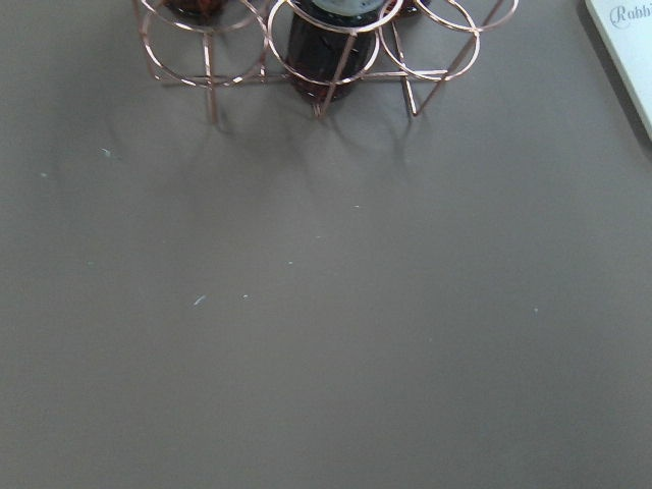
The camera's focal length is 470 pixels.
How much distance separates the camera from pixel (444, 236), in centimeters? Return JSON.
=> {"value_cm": 40.4}
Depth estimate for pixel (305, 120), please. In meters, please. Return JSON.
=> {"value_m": 0.405}
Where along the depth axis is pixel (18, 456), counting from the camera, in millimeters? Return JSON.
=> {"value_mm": 302}
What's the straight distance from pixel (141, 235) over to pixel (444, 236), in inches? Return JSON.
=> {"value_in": 9.6}
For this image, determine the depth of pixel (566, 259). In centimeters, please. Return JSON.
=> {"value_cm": 42.3}
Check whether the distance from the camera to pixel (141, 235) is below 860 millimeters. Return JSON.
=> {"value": true}
